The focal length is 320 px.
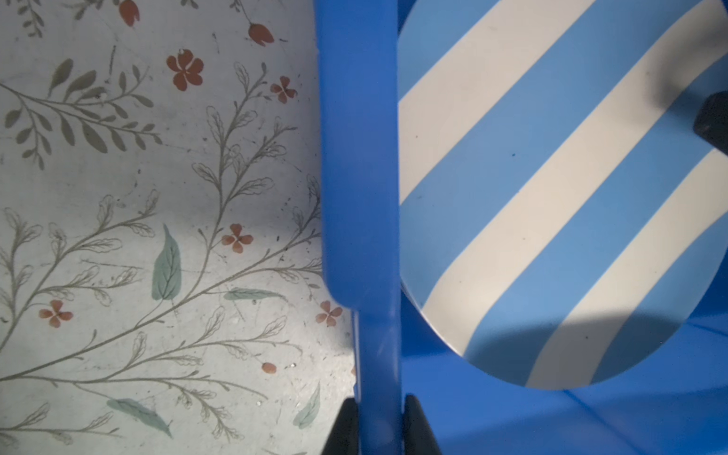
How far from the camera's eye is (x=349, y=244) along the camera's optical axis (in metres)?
0.081

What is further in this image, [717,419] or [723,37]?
[723,37]

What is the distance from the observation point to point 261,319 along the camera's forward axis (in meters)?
0.175

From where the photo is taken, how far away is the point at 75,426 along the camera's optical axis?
16.3cm

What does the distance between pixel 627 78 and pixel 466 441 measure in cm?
17.0

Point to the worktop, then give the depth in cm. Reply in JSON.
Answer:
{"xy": [122, 243], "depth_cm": 16.0}

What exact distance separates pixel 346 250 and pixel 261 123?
113 millimetres

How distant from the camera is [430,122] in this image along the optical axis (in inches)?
5.13

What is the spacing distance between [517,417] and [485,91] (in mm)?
132

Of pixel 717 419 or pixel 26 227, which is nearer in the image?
pixel 717 419

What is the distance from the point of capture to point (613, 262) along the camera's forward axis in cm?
15.2

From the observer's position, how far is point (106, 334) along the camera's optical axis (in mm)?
162

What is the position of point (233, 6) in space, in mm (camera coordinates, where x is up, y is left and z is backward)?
(101, 63, -160)

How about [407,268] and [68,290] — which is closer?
[407,268]

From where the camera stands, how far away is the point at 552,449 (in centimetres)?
11.7

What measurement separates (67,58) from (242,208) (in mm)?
96

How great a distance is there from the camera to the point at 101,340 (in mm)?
162

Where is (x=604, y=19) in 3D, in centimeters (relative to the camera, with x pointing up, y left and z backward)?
(8.8, -10.9, -14.0)
